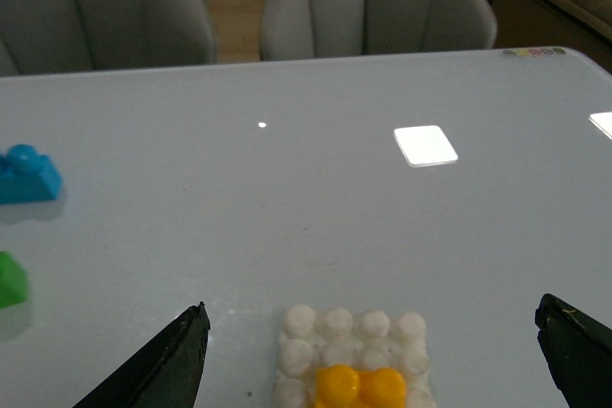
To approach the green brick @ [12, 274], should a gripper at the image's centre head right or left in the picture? left
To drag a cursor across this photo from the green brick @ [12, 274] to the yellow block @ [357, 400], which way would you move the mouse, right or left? right
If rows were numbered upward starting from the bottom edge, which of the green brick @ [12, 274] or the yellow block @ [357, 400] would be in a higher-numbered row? the green brick
